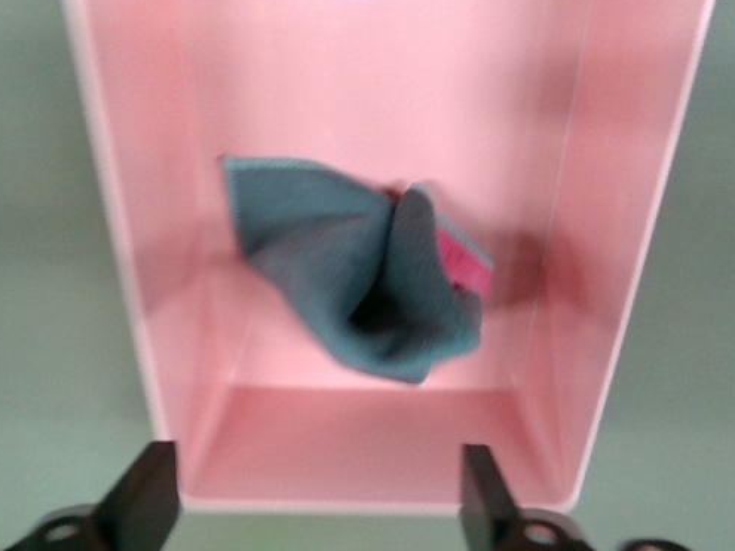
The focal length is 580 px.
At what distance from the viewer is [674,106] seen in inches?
9.13

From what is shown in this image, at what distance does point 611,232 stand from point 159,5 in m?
0.25

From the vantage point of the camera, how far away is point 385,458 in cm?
37.5

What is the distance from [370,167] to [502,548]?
0.27 meters

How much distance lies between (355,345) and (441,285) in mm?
55

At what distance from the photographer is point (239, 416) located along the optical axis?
402 mm

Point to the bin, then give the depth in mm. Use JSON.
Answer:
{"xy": [116, 195], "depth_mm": 253}

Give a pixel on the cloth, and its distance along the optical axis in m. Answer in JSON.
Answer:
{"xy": [357, 278], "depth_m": 0.320}

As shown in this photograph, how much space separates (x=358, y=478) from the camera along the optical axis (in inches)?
14.21

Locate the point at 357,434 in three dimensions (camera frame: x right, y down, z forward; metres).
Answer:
(-0.007, 0.107, 0.392)

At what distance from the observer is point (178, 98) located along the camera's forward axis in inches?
12.27

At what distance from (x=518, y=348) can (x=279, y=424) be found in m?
0.18

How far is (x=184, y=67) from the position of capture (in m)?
0.32

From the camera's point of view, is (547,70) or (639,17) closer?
(639,17)

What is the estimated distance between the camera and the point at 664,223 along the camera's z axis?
1.199ft

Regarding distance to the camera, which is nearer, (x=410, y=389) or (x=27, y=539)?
(x=27, y=539)

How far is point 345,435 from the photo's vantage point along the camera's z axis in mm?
391

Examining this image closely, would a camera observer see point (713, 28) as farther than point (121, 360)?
No

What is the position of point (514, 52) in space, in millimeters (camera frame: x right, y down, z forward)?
(81, -123, 313)
